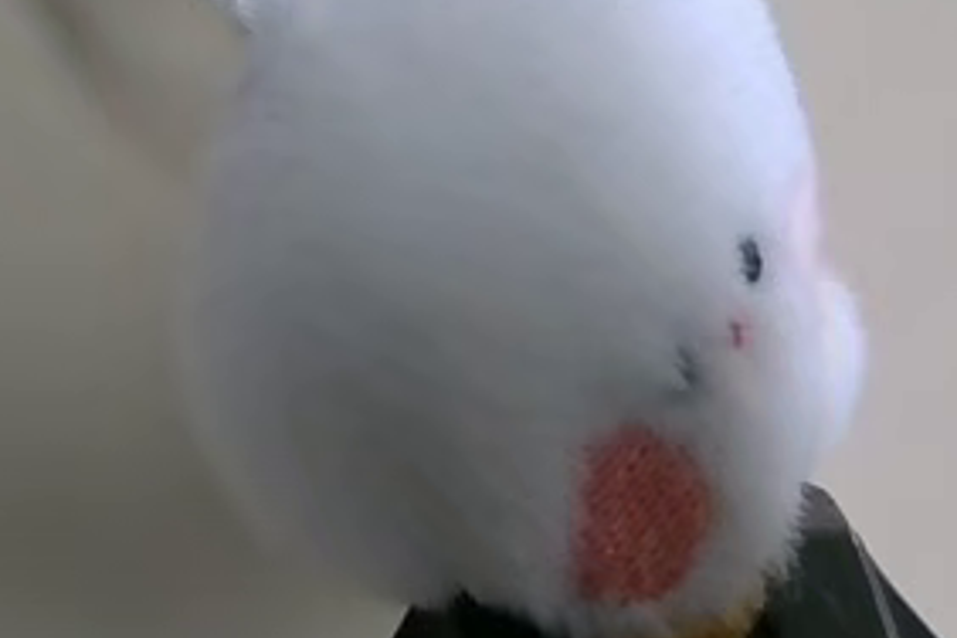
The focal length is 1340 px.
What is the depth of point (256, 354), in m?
0.072
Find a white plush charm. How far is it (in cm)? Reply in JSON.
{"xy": [493, 239], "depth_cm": 6.5}
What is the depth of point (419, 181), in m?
0.066
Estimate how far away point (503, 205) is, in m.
0.065
